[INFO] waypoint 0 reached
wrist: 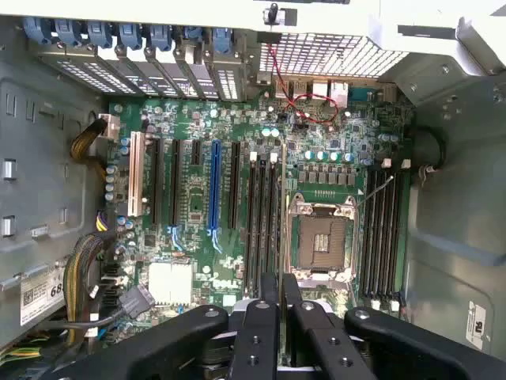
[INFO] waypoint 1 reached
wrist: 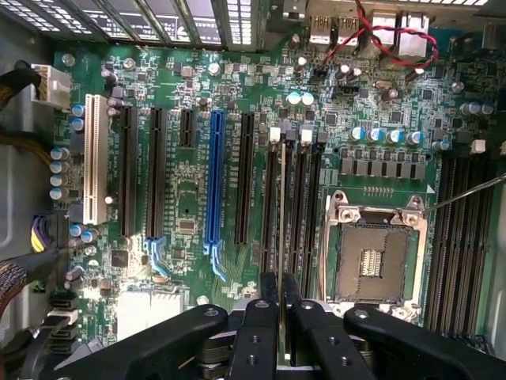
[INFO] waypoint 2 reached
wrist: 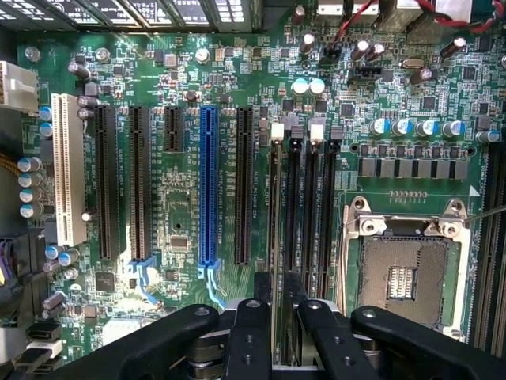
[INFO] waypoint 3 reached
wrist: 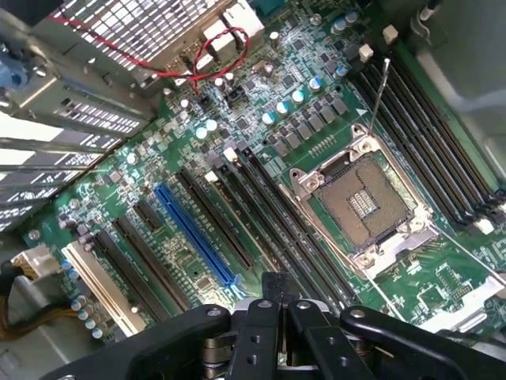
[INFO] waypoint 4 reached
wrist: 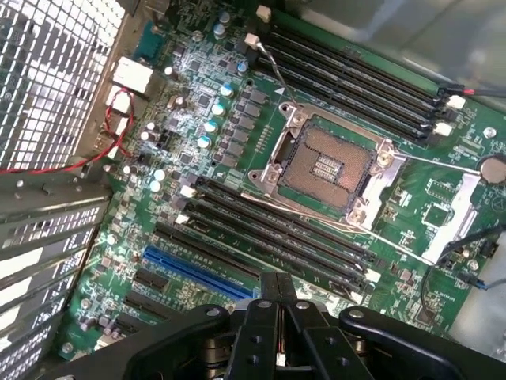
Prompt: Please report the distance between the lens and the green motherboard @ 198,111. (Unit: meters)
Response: 0.235 metres

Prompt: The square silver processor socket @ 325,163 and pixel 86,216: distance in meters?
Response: 0.176 metres

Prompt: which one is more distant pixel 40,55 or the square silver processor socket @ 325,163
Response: the square silver processor socket @ 325,163

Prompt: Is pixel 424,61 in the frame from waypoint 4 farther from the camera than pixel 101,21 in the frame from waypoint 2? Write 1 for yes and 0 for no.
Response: 1

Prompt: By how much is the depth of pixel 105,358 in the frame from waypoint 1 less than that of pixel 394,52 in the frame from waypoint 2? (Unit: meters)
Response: 0.094 metres

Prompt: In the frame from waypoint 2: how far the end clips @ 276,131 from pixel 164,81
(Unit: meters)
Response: 0.072 metres

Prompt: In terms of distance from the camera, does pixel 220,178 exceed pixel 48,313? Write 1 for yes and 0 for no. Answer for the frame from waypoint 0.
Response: 1

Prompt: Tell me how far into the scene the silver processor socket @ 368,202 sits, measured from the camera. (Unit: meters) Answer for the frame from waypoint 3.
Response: 0.230 metres

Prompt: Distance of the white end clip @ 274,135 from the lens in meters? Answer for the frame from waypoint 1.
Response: 0.199 metres

